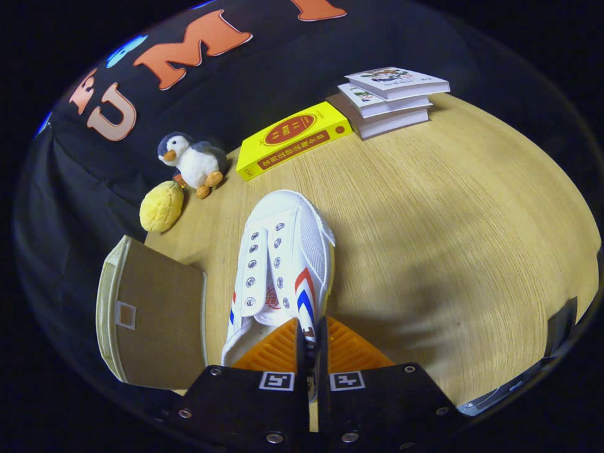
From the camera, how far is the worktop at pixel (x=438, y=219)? 8.3 inches
